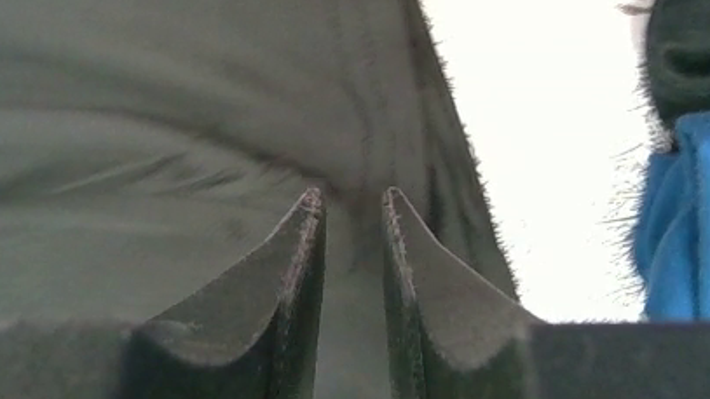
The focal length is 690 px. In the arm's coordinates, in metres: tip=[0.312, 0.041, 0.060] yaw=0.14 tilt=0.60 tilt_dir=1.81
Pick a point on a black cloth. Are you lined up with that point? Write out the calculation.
Black cloth: pixel (91, 47)
Spot straight below the gripper: (366, 133)
Gap right in the image ~ -0.079 m
Gap up in the image ~ 0.024 m
Image right, in the arm's axes = (cos(yaw), sin(yaw)) = (cos(0.14), sin(0.14)) = (0.990, 0.140)
Image up, in the arm's axes = (-sin(yaw), cos(yaw)) = (-0.140, 0.990)
Move = gap right * image right + gap up * image up = -0.079 * (0.990, 0.140) + 0.024 * (-0.140, 0.990) = (-0.082, 0.013) m
New position = tip + move = (0.312, 0.041) + (-0.082, 0.013) = (0.230, 0.054) m
Length of the move = sqrt((-0.082)**2 + 0.013**2) = 0.083 m
Lined up (within 0.02 m)? 0.083 >= 0.02, so no
